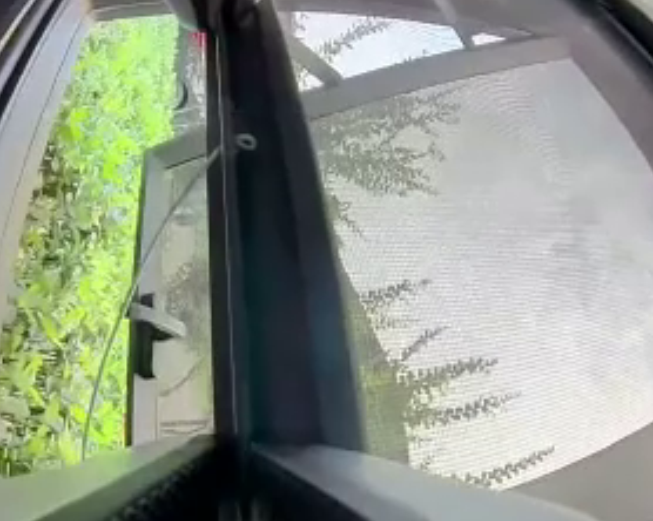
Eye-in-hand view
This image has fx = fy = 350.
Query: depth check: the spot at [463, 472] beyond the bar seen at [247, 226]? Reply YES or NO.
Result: YES
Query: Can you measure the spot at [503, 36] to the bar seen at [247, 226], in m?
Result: 0.601
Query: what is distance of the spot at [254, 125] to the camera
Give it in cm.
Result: 13.9
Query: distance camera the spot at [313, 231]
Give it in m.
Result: 0.127
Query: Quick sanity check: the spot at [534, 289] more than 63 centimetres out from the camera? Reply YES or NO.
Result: NO
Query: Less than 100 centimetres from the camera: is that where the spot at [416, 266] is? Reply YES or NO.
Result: YES
